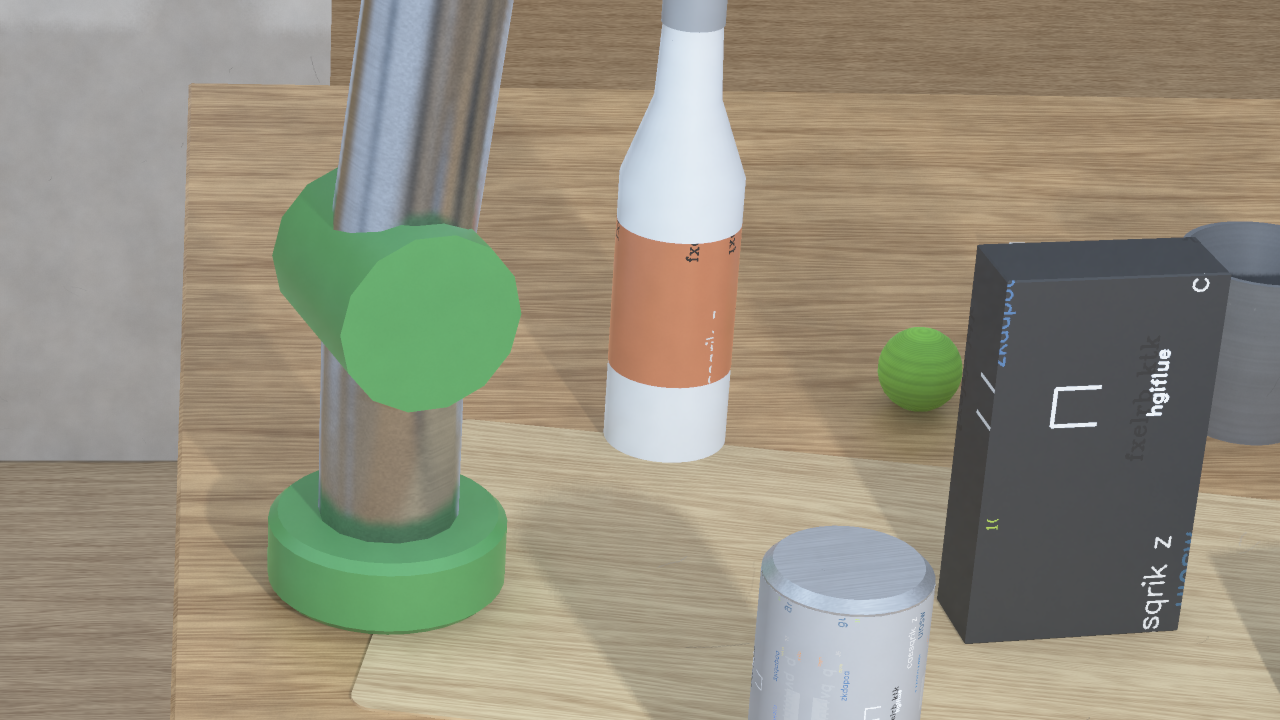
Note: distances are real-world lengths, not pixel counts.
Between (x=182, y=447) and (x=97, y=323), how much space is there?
1412 mm

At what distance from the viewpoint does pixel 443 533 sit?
1.37m

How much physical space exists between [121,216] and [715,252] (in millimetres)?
1460

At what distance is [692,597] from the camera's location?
1.40m

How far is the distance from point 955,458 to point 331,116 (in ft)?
2.17

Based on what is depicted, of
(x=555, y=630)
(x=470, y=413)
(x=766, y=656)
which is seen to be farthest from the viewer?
(x=470, y=413)

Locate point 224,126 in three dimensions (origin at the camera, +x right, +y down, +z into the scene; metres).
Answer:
(-0.250, -0.141, 1.893)

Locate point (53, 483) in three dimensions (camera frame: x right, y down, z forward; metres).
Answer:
(-0.543, 0.114, 2.909)

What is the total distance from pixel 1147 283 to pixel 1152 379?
0.05m

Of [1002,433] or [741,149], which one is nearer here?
[1002,433]

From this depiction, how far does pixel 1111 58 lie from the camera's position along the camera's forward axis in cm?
417.8

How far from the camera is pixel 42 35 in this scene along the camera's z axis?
2765 mm

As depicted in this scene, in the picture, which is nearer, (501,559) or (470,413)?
(501,559)

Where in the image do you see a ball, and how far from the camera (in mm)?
[920,369], 1565 mm

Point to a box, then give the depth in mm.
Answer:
(1080, 437), 1344 mm

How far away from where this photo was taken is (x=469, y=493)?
55.24 inches

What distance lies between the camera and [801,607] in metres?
1.16

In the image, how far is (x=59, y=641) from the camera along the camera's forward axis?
265.3cm

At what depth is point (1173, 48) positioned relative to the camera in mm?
4230
